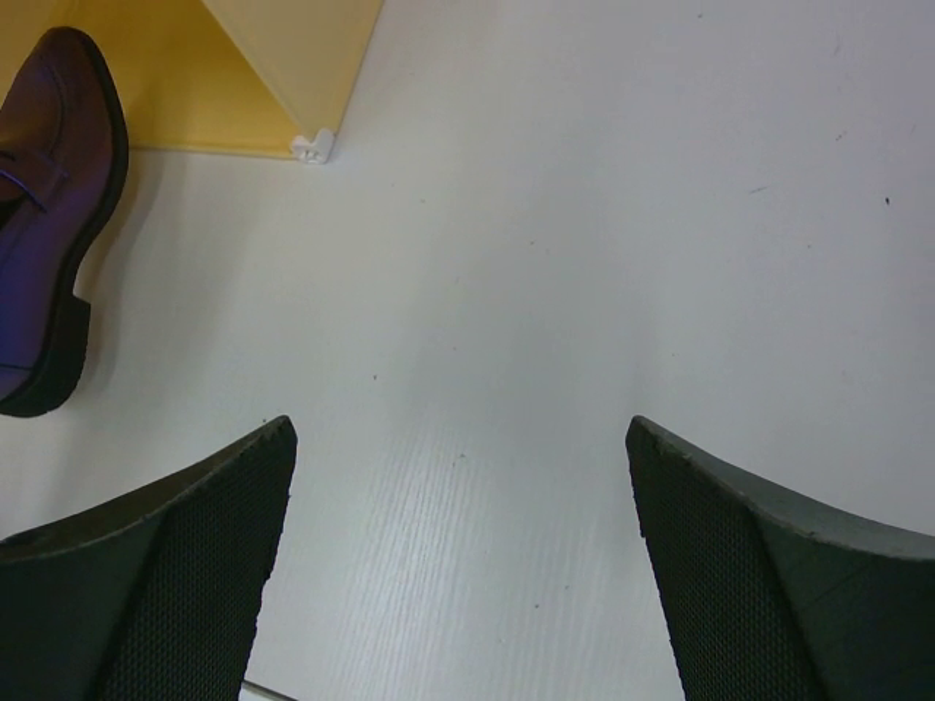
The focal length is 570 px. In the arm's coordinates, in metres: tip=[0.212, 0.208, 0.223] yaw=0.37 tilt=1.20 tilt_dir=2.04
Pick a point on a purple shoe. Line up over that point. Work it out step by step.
Purple shoe: pixel (63, 130)
Where the gripper would land: (547, 493)
Error right in the image ≈ -0.339 m
Error up in the image ≈ 0.267 m
Image right, in the arm's axes = (cos(yaw), sin(yaw)) = (cos(0.37), sin(0.37)) = (0.932, 0.362)
Image up, in the arm's axes = (-sin(yaw), cos(yaw)) = (-0.362, 0.932)
Move = error right × image right + error up × image up = -0.339 × (0.932, 0.362) + 0.267 × (-0.362, 0.932) = (-0.413, 0.126) m
Goal = tip + move = (0.212, 0.208) + (-0.413, 0.126) = (-0.201, 0.334) m
Distance to move = √((-0.413)² + 0.126²) = 0.432 m
Lined up to begin with (within 0.02 m)? 0.432 ≥ 0.02, so no
